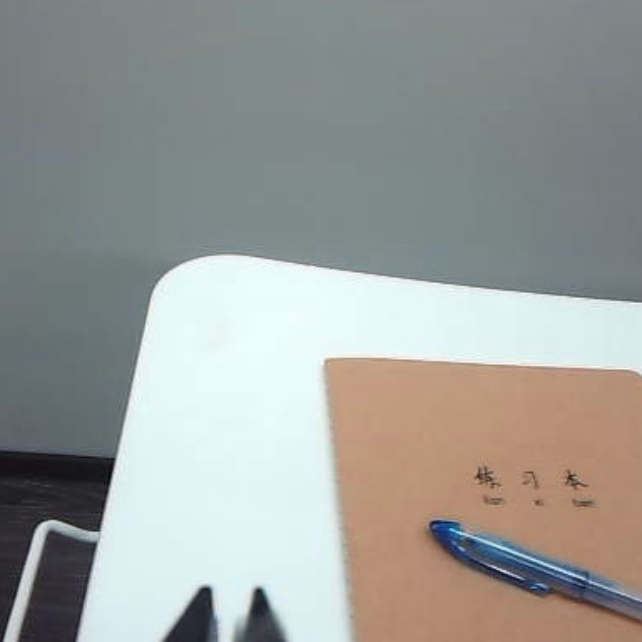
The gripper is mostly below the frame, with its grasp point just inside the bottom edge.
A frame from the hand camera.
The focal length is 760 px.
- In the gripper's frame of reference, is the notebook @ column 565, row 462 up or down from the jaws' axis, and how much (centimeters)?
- down: 16.5 cm
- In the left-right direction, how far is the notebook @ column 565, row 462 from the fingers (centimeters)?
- right: 13.5 cm
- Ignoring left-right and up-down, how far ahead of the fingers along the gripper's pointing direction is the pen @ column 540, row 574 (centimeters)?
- 15.9 cm
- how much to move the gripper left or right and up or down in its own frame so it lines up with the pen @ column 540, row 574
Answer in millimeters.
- right: 106 mm; down: 167 mm
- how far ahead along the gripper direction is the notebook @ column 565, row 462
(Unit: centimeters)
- 22.7 cm
